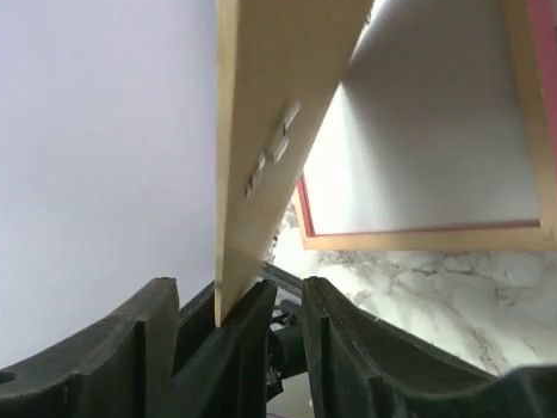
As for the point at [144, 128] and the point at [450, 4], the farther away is the point at [144, 128].
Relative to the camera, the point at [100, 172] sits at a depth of 0.76 m.
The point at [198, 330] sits 0.22 m from the camera.
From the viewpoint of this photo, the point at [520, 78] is 0.29 m away.
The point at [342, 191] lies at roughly 0.52 m from the camera.
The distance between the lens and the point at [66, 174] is 0.74 m.
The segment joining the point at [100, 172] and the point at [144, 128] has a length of 0.10 m.
